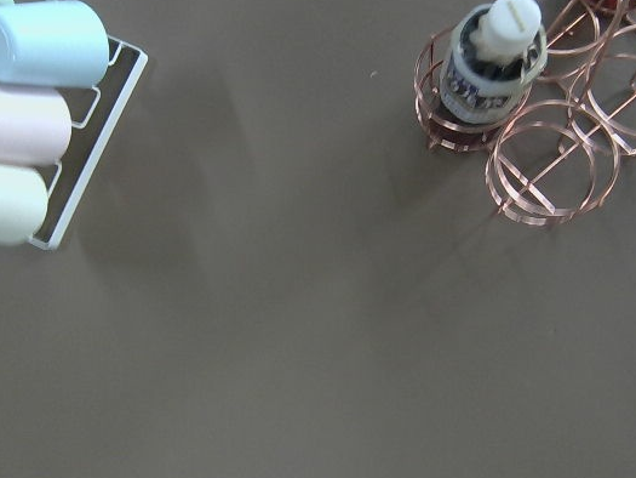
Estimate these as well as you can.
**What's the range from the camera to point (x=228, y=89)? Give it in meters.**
0.59 m

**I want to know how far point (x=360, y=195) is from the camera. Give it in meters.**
0.55 m

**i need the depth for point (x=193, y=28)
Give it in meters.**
0.61 m

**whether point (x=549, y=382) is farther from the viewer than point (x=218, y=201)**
No

